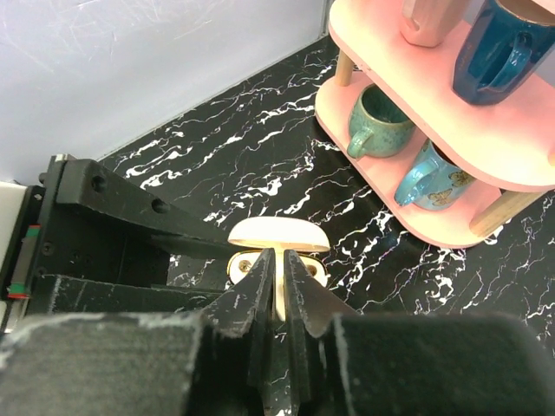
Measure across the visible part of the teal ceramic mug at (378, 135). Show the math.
Actual size ~ 9.5 cm
Endpoints: (353, 110), (395, 152)
Size in the image = sqrt((395 - 353)**2 + (152 - 110)**2) = 59 px
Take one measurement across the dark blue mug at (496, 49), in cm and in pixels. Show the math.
Actual size ~ 7.3 cm
Endpoints: (468, 35), (534, 68)
Size in the image = sqrt((534 - 468)**2 + (68 - 35)**2) = 74 px
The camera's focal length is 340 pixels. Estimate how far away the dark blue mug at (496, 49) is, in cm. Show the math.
Depth = focal length * actual size / size in the image = 340 * 7.3 / 74 = 33.5 cm
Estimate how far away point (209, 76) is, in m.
0.670
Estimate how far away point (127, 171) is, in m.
0.584
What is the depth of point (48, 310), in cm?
12.6
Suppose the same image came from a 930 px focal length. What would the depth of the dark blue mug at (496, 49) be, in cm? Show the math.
Depth = focal length * actual size / size in the image = 930 * 7.3 / 74 = 91.7 cm
